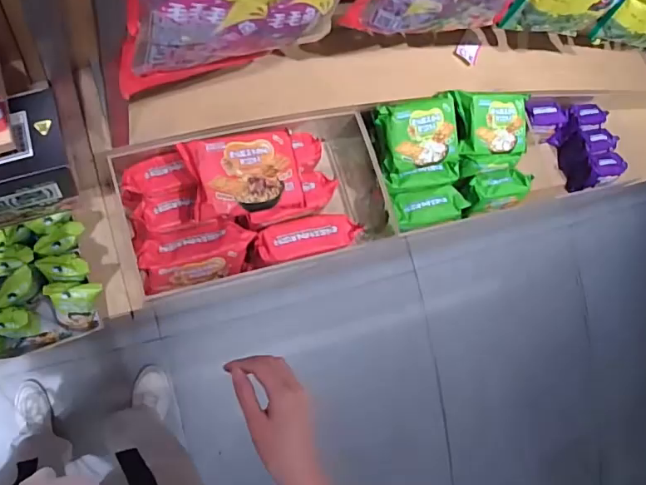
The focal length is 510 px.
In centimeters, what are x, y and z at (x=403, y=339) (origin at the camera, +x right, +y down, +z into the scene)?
(26.9, 29.7, 162.8)

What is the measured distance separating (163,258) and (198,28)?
0.361 metres

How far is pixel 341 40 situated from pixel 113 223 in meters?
0.480

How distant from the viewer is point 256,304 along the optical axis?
144.6cm

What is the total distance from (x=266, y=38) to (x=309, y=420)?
0.354 metres

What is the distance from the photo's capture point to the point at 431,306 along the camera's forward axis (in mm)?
1709

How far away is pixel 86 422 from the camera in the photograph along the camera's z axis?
1.186 m

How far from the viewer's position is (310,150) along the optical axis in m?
0.814

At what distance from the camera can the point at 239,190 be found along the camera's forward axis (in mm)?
676

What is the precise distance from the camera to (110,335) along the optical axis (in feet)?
4.254

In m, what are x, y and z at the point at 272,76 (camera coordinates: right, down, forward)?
(-0.063, -0.250, 0.749)

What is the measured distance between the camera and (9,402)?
1.140 metres

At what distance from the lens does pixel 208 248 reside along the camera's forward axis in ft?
2.319

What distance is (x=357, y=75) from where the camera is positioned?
812 mm

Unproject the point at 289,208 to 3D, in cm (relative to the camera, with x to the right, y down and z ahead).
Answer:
(-4.8, -4.8, 73.9)
